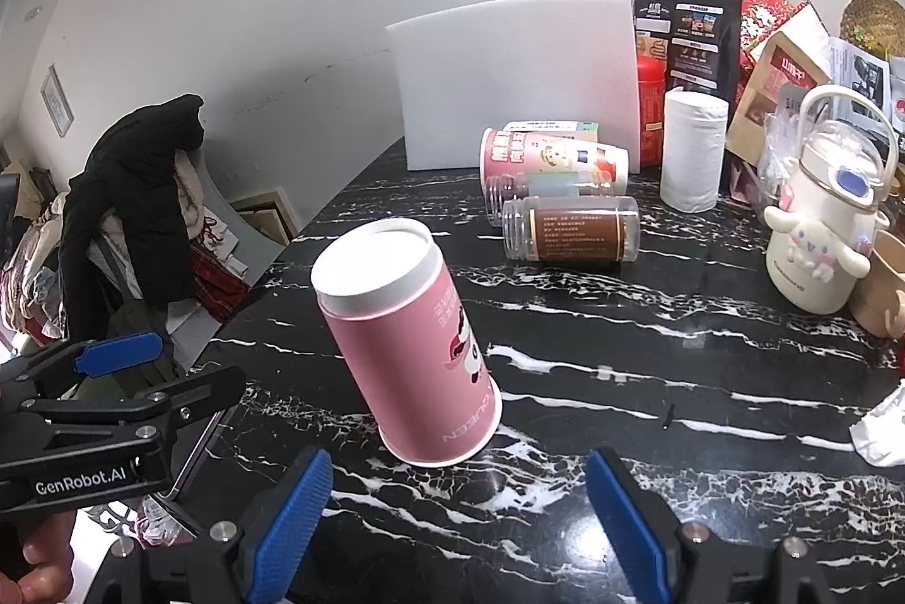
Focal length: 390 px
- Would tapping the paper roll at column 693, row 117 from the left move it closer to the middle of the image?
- no
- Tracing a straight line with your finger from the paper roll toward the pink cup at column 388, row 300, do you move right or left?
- left
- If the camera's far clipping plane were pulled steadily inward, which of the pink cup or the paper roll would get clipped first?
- the paper roll
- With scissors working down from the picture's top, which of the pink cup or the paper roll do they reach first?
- the paper roll
